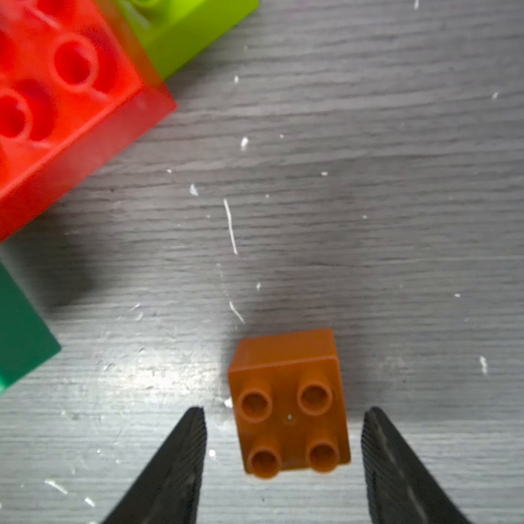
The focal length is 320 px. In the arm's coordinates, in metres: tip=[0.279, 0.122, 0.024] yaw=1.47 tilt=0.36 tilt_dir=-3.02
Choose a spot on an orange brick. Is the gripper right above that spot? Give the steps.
Orange brick: pixel (289, 405)
Spot straight below the gripper: (291, 422)
Gap right in the picture ~ 0.000 m
Gap up in the picture ~ 0.010 m
Picture right, in the arm's axes = (cos(yaw), sin(yaw)) = (cos(1.47), sin(1.47)) = (0.101, 0.995)
Picture up, in the arm's axes = (-sin(yaw), cos(yaw)) = (-0.995, 0.101)
Move = gap right * picture right + gap up * picture up = 0.000 * (0.101, 0.995) + 0.010 * (-0.995, 0.101) = (-0.010, 0.001) m
New position = tip + move = (0.279, 0.122) + (-0.010, 0.001) = (0.269, 0.123) m
Distance to move = sqrt((-0.010)**2 + 0.001**2) = 0.010 m
Lined up (within 0.02 m)? 0.010 < 0.02, so yes
